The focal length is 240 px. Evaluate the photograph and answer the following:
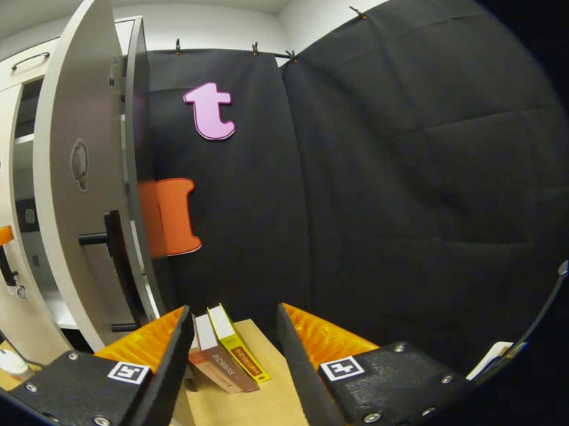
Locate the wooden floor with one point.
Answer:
[244, 414]

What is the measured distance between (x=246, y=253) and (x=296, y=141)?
23.32 inches

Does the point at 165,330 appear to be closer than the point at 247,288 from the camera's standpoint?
Yes

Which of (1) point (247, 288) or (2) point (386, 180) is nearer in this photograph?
(2) point (386, 180)

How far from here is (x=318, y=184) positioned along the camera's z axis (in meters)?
0.982

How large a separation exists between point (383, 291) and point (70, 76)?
3.022 feet

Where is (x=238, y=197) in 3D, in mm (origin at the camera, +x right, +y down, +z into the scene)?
(-176, -68, 884)

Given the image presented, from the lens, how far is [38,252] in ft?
1.162

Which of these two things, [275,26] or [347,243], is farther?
[275,26]

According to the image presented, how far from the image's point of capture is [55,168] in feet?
0.313

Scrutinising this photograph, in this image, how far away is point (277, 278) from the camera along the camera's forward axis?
37.88 inches

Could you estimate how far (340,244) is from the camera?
906 millimetres

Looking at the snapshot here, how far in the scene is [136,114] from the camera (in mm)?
348

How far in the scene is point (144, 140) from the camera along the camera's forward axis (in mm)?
442

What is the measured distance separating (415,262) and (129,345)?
0.746 metres

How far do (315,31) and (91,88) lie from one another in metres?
1.612

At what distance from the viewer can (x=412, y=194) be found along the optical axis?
0.641m

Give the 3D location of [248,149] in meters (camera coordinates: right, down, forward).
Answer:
(-0.137, -0.288, 0.901)
